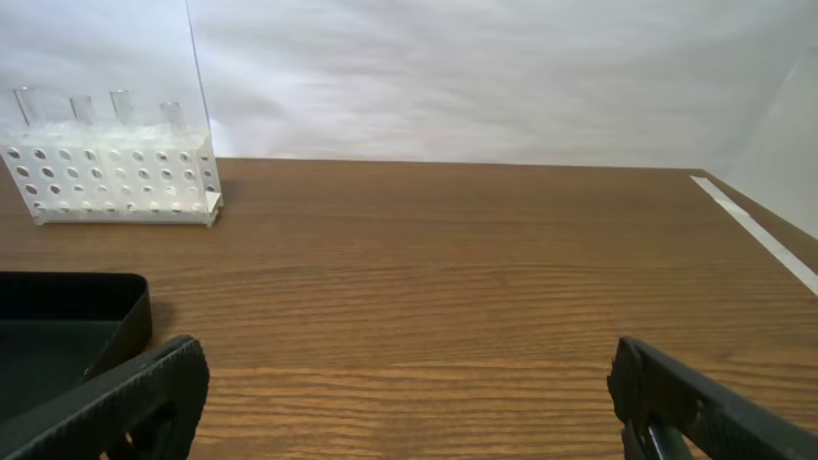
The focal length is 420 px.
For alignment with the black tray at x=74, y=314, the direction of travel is left.
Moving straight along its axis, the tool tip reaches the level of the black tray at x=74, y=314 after 145 millimeters.
